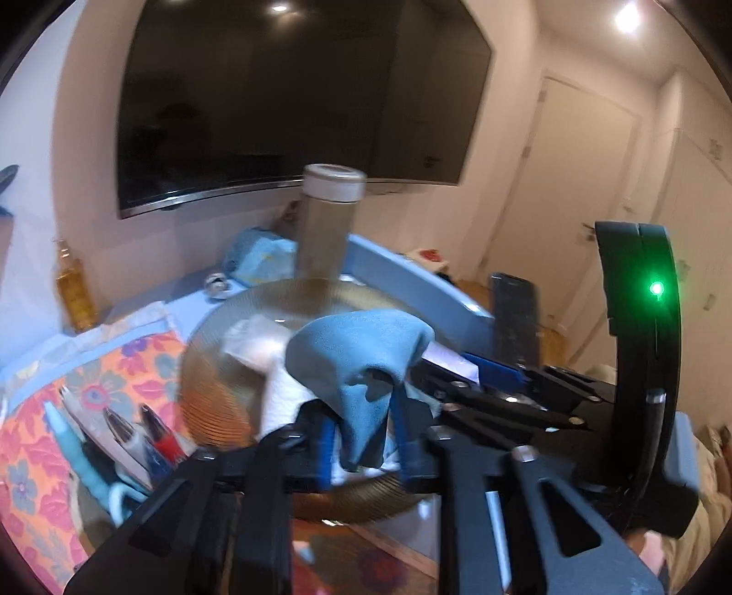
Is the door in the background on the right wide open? No, it's shut.
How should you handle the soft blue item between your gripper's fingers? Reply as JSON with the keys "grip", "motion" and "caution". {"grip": "gentle but firm enough that the soft material doesn't slip", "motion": "lift straight up slowly before moving sideways", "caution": "keep loose folds from snagging on the bowl or the gripper's joints"}
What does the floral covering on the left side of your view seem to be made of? It seems to be made of printed fabric.
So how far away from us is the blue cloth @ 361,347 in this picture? 9.6 cm
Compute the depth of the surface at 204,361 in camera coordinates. 21.9 cm
